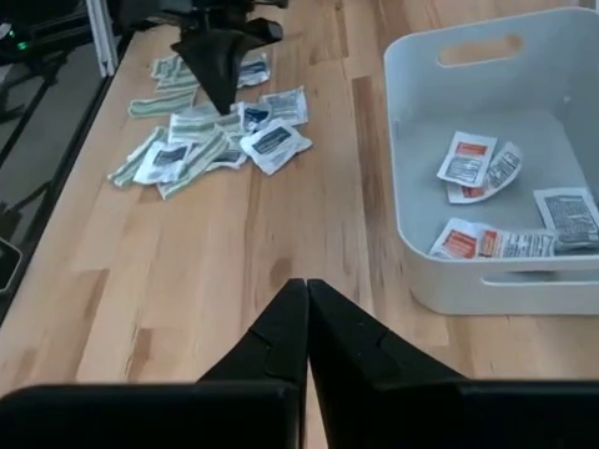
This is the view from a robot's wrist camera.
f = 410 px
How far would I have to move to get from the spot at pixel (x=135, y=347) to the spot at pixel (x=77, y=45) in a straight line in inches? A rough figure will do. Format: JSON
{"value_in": 22}
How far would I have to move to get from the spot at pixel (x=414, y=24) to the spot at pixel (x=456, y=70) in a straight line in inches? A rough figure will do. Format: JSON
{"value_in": 6}
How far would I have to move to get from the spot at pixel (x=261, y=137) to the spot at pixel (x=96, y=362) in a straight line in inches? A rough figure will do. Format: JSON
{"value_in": 9}
